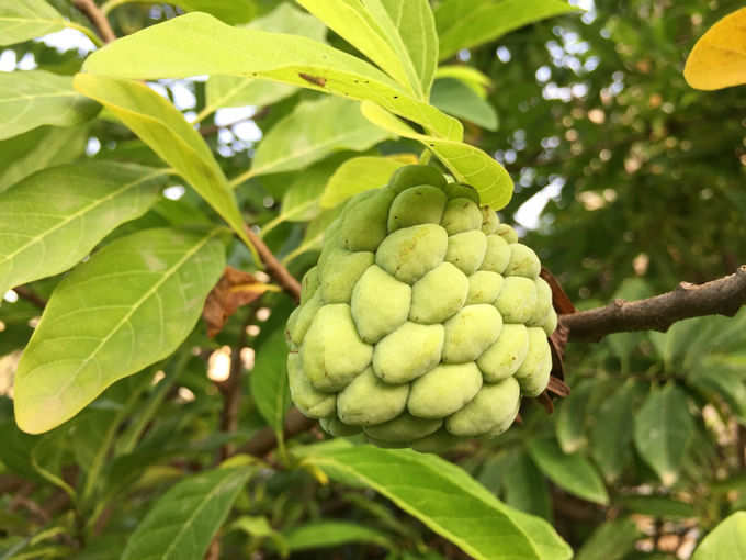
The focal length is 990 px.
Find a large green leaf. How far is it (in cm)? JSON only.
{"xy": [258, 59], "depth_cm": 28.1}
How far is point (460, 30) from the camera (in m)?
0.507
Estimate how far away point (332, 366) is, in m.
0.301
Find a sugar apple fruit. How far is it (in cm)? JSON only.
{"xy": [420, 317], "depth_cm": 30.2}
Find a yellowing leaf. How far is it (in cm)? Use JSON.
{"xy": [166, 137], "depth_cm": 34.4}
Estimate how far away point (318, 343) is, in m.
0.302
